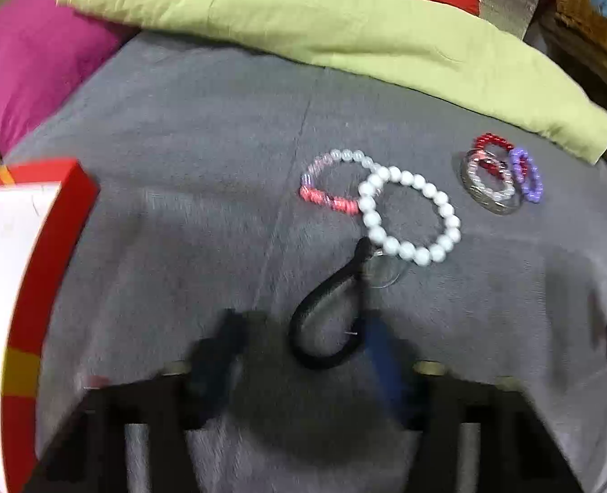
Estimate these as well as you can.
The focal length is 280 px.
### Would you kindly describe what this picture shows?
A gripper reaches over a grey fabric surface holding several beaded bracelets and a black loop, with colourful fabric along the far edge and a red-edged object at the left.

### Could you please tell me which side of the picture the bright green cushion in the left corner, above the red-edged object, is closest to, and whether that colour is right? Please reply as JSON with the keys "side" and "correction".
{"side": "left", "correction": "The cushion in that corner is magenta, not bright green."}

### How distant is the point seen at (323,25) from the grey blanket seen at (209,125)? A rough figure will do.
About 16 cm

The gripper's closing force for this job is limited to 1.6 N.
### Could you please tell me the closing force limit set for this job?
The closing force limit is 1.6 N.

